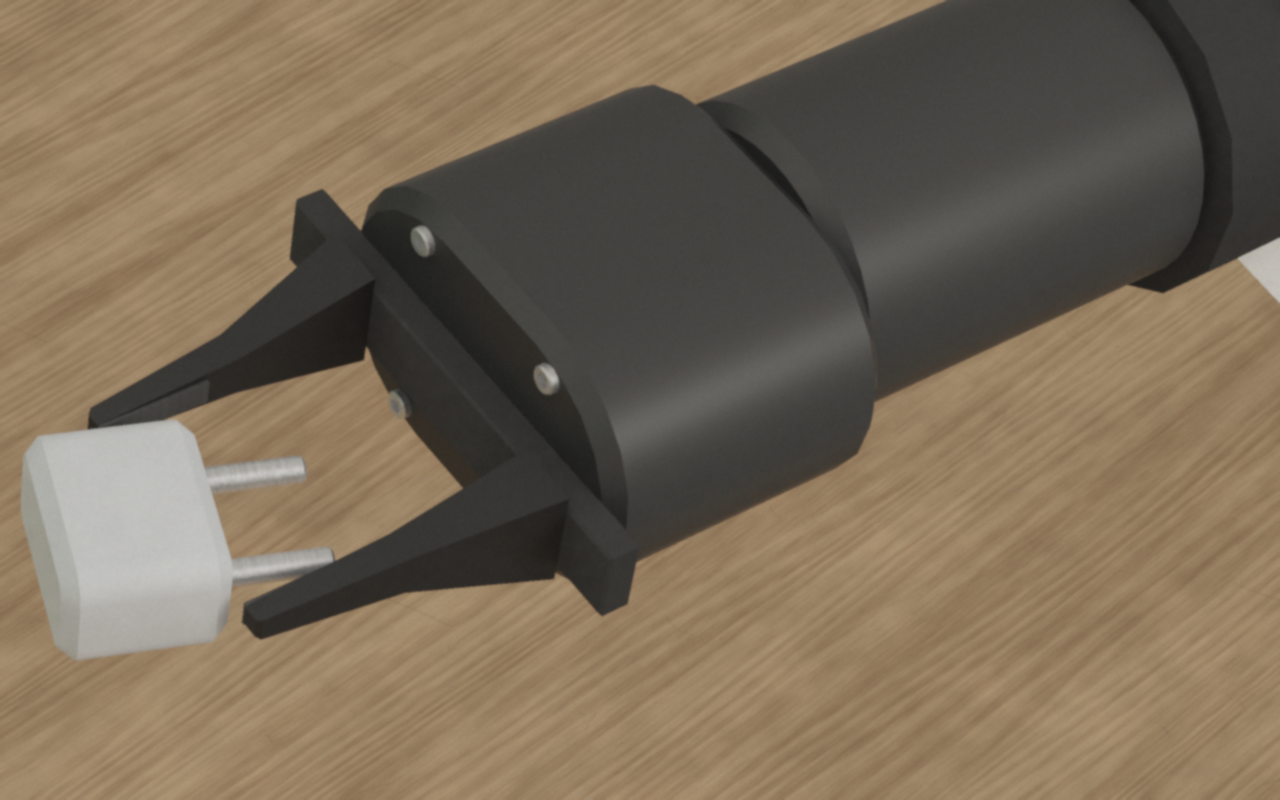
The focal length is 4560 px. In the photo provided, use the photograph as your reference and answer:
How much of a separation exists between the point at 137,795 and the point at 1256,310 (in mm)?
712

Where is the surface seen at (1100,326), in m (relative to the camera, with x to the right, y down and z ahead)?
(0.260, -0.041, 2.571)

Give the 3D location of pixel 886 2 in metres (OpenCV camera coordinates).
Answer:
(0.151, -0.244, 2.797)

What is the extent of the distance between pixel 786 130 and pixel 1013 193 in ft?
0.132

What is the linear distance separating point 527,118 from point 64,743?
0.563 meters

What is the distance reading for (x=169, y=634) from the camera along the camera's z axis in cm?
69.1

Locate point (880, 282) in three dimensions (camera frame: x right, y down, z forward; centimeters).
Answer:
(3.9, -1.9, 73.6)

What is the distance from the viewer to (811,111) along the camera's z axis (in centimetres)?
74.3

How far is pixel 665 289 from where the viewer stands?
71.5 centimetres

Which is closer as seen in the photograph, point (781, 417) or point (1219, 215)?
point (781, 417)

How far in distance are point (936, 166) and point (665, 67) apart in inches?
79.19

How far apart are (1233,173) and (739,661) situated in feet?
5.283

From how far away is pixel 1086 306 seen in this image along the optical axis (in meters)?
2.584

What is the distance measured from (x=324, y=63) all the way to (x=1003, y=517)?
0.554 meters

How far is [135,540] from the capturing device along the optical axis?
0.686 metres

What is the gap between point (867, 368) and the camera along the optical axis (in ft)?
2.391

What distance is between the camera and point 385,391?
8.290ft

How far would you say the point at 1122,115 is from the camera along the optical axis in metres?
0.761

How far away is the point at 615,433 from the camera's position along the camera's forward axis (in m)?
0.703
